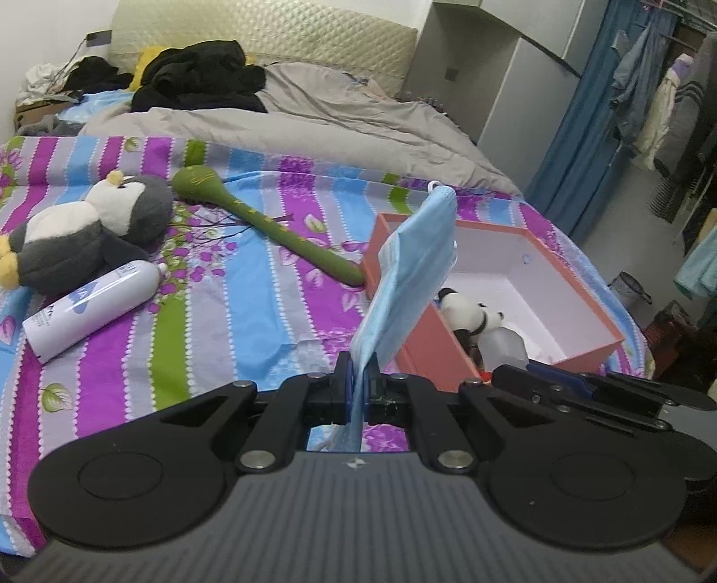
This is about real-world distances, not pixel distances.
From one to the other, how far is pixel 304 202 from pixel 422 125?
0.79m

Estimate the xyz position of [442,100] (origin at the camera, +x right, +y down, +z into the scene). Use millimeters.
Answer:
(612, -1314, 2111)

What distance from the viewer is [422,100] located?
2.02m

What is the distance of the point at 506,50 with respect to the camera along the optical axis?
1.57m

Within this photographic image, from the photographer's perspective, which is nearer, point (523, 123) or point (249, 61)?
point (249, 61)

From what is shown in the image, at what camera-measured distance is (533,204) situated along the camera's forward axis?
2386 millimetres

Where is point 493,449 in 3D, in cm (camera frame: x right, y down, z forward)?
(3.1, 3.8, 6.6)

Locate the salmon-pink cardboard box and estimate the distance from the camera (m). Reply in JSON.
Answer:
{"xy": [578, 287], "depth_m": 0.506}

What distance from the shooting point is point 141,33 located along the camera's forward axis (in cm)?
116.8

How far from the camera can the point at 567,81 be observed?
1.74 metres

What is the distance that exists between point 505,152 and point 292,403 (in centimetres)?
243.6

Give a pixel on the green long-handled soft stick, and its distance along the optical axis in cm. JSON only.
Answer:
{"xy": [265, 224], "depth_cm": 57.4}

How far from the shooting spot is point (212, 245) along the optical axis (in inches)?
20.64

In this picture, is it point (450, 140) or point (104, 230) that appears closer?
point (104, 230)

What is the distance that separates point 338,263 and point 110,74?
5.851 feet

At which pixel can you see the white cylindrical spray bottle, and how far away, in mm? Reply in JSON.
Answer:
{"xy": [92, 312], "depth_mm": 325}

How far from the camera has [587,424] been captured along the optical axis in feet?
0.20

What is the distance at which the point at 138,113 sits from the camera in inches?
25.29

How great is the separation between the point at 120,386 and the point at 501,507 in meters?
0.40

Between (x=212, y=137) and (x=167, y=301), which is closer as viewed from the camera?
(x=167, y=301)
